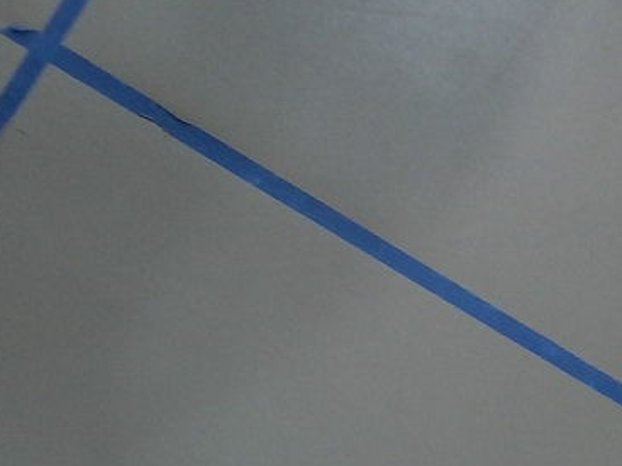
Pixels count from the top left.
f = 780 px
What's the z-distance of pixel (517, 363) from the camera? 383 millimeters
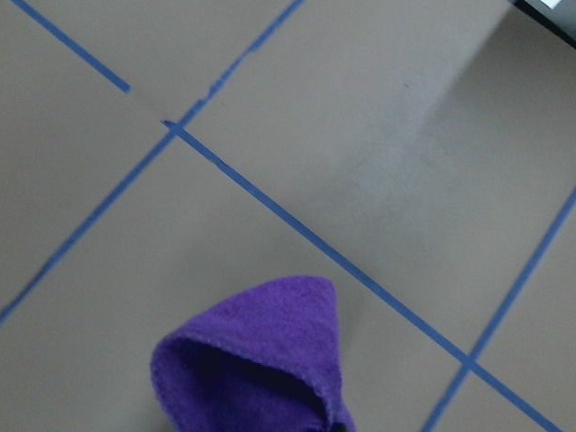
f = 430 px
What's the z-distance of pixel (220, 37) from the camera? 517 millimeters
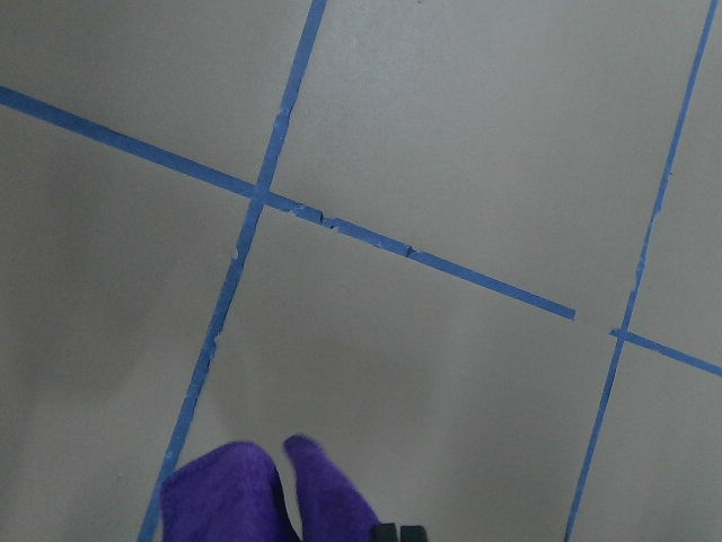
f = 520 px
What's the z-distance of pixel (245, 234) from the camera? 365 millimeters
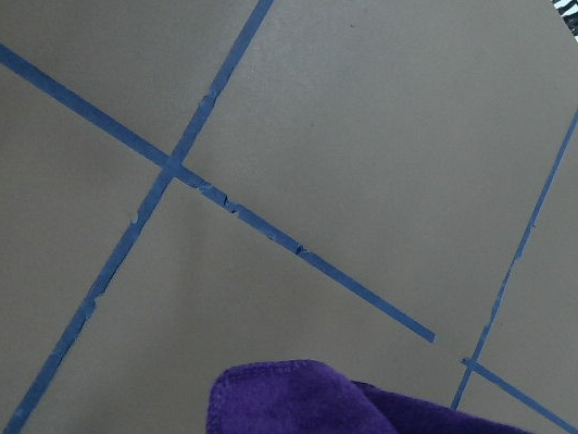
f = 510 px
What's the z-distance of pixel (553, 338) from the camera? 637 millimeters
